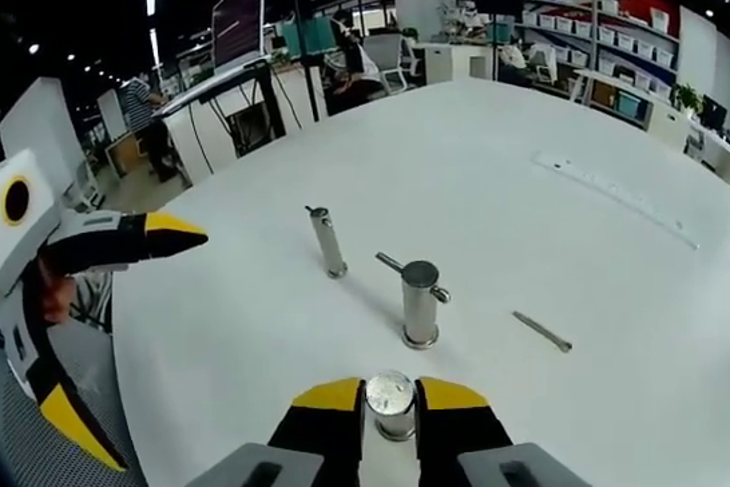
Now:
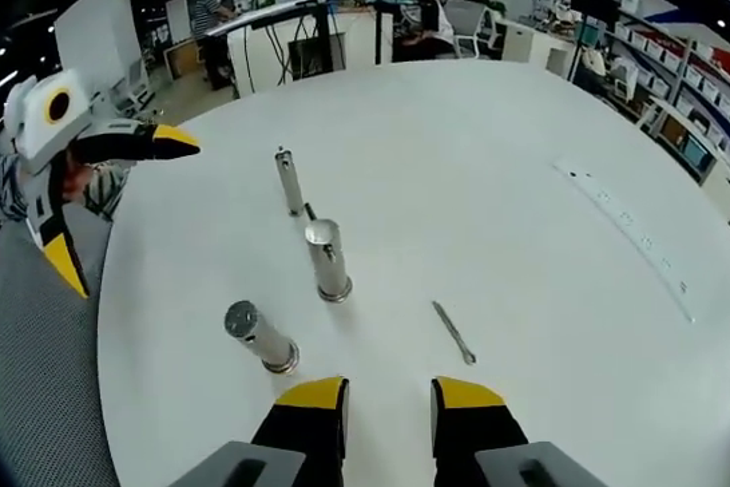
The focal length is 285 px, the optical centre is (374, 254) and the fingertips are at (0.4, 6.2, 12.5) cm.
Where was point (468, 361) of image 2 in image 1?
[565, 350]
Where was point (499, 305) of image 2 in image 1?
[564, 294]
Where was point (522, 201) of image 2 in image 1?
[531, 202]
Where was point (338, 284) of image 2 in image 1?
[429, 329]
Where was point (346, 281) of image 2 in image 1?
[434, 325]
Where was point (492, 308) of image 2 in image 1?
[560, 298]
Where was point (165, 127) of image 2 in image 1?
[156, 216]
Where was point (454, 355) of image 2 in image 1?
[550, 350]
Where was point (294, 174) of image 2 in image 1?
[332, 232]
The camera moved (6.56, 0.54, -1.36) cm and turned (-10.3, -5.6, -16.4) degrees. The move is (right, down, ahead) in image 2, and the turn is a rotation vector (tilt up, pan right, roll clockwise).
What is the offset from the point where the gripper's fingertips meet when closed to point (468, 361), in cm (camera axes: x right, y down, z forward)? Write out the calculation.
Same point in image 1: (565, 350)
Lens distortion: too large to triangulate
Depth by eye: about 17.4 cm
Right of the camera: about 6.3 cm
Down from the camera: about 7.2 cm
From the fingertips = (right, down, depth) - fingertips = (6.3, 7.2, 17.4) - (0.4, 6.2, 12.5) = (5.9, 1.0, 4.9) cm
Would the fingertips close on that exact spot? no
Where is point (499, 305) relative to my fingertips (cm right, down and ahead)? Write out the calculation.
Same point in image 1: (564, 294)
Lens distortion: too large to triangulate
Depth by eye: about 19.8 cm
Right of the camera: about 9.5 cm
Down from the camera: about 3.8 cm
From the fingertips = (right, down, depth) - fingertips = (9.5, 3.8, 19.8) - (0.4, 6.2, 12.5) = (9.1, -2.4, 7.3) cm
Would the fingertips close on that exact spot? no
